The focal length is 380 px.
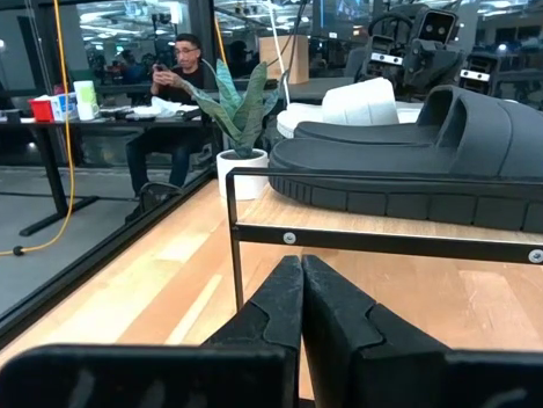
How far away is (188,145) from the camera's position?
2.606 m

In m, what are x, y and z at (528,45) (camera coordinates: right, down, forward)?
(2.300, -1.415, 3.362)

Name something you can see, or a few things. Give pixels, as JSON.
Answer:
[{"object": "person", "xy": [180, 74]}]

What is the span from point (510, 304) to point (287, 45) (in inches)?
44.90

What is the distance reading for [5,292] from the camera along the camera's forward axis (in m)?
2.040

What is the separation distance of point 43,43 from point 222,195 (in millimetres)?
3815

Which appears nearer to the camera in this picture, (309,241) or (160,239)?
(309,241)

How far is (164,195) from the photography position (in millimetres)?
682

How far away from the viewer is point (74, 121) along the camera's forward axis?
7.399ft

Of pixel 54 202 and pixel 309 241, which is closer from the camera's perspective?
pixel 309 241

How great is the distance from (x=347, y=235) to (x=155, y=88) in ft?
8.690

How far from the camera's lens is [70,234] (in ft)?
8.831

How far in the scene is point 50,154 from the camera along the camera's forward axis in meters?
2.816

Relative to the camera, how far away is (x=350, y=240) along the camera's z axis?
19.5 cm

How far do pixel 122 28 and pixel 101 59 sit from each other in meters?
0.376

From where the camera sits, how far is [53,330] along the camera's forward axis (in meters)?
0.364

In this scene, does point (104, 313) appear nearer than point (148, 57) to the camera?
Yes

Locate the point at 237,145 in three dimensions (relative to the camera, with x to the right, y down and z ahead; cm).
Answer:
(-6.2, -10.7, 68.8)
